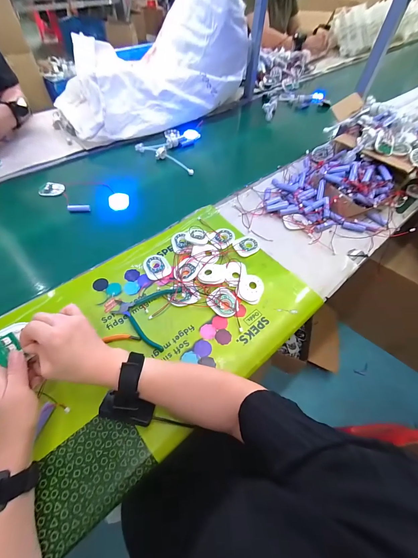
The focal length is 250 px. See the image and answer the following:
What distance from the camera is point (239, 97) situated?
1021 mm

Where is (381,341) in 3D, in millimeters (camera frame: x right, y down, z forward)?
(849, 308, 1226)

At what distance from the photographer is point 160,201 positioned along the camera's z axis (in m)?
1.010

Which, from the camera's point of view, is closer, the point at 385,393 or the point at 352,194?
the point at 352,194

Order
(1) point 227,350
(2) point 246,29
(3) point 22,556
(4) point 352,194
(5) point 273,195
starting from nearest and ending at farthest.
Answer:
(3) point 22,556 < (1) point 227,350 < (4) point 352,194 < (5) point 273,195 < (2) point 246,29

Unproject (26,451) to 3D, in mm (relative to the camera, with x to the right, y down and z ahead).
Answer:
(-206, 194, 281)

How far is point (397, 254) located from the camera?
1.017 m

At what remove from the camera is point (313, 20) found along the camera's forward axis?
57.32 inches

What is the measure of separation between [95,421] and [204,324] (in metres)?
0.214

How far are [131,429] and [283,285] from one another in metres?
0.351

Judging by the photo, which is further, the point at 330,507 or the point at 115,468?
the point at 115,468

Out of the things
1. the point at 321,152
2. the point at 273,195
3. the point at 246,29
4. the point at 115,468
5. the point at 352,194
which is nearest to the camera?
the point at 115,468

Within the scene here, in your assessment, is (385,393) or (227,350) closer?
(227,350)

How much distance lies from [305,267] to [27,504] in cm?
55.0

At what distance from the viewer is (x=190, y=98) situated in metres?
0.827

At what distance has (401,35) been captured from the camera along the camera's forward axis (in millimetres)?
1573

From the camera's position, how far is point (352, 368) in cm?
110.0

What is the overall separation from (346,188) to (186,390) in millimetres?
559

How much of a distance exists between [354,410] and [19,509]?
115.7cm

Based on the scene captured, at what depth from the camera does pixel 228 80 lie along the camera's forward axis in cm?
87.0

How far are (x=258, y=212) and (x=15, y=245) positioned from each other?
0.884m

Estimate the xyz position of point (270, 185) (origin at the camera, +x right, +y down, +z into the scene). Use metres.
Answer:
(0.162, -0.248, 0.659)

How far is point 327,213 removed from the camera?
578 millimetres
